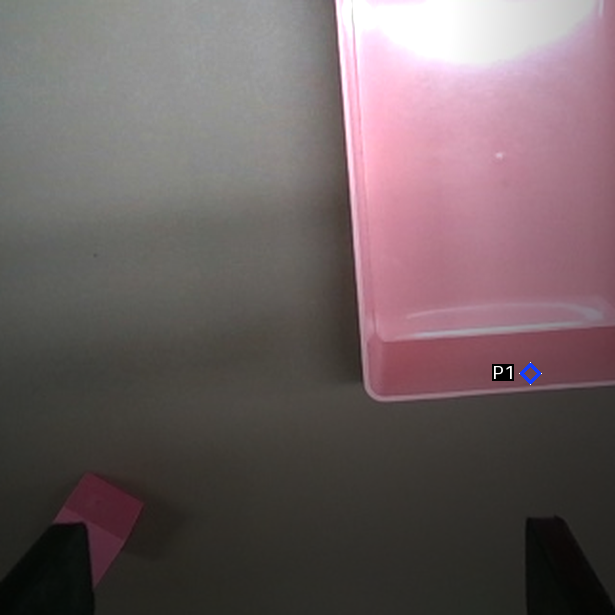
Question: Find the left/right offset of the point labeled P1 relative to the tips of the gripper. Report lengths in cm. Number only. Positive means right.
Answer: +14.5

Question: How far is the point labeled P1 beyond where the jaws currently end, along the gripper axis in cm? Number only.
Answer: 39.1

